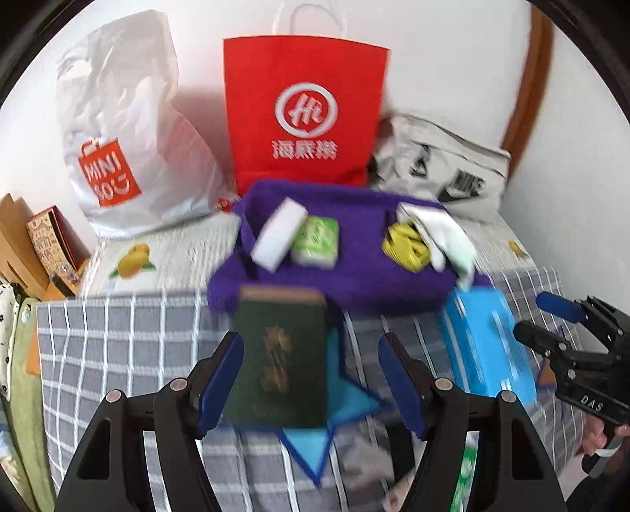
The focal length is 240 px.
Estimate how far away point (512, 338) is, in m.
0.195
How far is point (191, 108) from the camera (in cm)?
32.6
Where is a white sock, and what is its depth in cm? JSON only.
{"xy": [445, 232], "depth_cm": 27.3}
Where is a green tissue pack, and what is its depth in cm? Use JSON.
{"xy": [317, 240], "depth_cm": 29.9}
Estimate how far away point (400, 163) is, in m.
0.380
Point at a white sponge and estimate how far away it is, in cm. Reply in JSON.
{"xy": [277, 234], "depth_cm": 25.5}
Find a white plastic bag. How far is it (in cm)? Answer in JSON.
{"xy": [126, 138], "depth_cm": 18.2}
